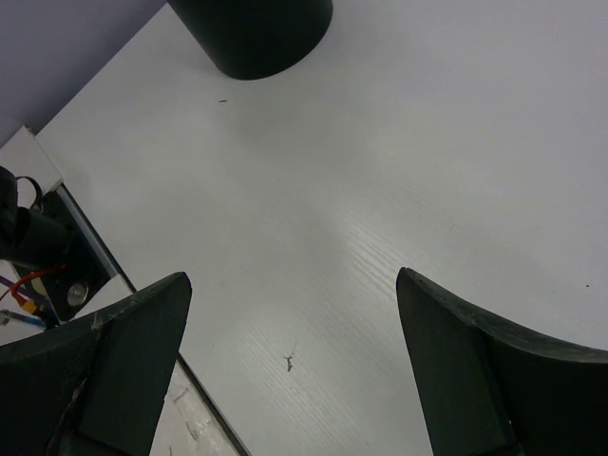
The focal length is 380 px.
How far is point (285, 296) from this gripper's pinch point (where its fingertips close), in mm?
197

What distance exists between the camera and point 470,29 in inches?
15.32

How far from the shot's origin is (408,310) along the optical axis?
134 millimetres

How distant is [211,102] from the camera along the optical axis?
484 millimetres

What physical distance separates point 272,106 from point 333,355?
0.290 m

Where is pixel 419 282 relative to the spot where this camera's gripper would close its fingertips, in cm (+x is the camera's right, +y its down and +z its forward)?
(4.3, -0.2, -2.4)

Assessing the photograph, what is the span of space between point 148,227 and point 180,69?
250 millimetres

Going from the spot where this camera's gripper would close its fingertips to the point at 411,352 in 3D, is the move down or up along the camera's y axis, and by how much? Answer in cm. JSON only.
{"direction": "down", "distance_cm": 2.3}

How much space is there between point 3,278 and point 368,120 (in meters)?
0.492

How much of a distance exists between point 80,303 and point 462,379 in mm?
439

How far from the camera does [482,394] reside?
0.077 meters

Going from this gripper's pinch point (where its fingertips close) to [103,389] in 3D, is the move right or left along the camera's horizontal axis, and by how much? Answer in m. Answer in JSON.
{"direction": "left", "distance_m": 0.042}

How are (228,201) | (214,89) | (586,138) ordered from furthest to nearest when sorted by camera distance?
(214,89) > (228,201) > (586,138)

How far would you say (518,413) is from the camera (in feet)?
0.211

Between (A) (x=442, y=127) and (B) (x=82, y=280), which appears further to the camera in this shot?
(B) (x=82, y=280)

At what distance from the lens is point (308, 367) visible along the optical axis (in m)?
0.310

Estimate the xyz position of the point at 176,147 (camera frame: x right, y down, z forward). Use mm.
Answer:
(-163, -105, 472)

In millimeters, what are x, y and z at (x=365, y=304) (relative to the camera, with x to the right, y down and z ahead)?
(50, 61, 314)

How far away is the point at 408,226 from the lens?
32.7cm

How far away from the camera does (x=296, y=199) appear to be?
0.378 meters

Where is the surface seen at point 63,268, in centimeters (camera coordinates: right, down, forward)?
(-29.0, 4.5, 44.5)

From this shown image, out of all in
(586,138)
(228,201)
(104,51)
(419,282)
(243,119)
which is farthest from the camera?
(104,51)

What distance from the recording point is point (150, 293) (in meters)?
0.117

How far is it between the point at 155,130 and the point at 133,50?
0.203 metres

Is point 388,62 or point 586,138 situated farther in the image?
point 388,62

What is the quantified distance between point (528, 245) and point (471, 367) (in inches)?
9.76

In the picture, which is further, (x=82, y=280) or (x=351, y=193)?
(x=82, y=280)
